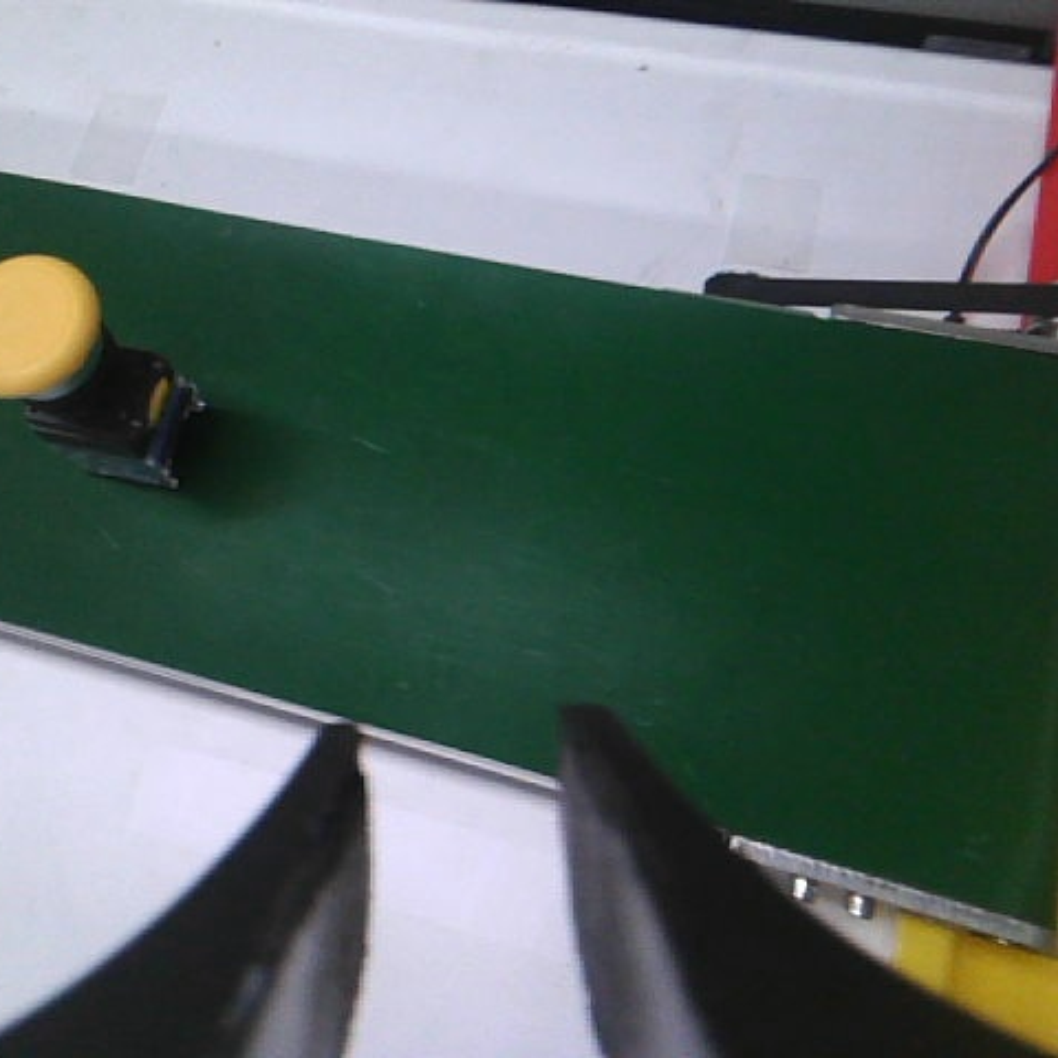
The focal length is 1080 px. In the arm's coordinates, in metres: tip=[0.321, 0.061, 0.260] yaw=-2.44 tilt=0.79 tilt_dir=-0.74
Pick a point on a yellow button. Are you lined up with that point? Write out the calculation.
Yellow button: pixel (27, 320)
Where the gripper would land if lowered straight down: (573, 911)
Error right in the picture ≈ -0.119 m
Error up in the picture ≈ 0.132 m
Picture right, in the arm's axes = (cos(yaw), sin(yaw)) = (cos(-2.44), sin(-2.44)) = (-0.764, -0.645)
Picture up, in the arm's axes = (-sin(yaw), cos(yaw)) = (0.645, -0.764)
Move = error right × picture right + error up × picture up = -0.119 × (-0.764, -0.645) + 0.132 × (0.645, -0.764) = (0.176, -0.024) m
Target = tip + move = (0.321, 0.061) + (0.176, -0.024) = (0.497, 0.037) m
Distance to move = √(0.176² + (-0.024)²) = 0.178 m
Lined up (within 0.02 m)? 0.178 ≥ 0.02, so no
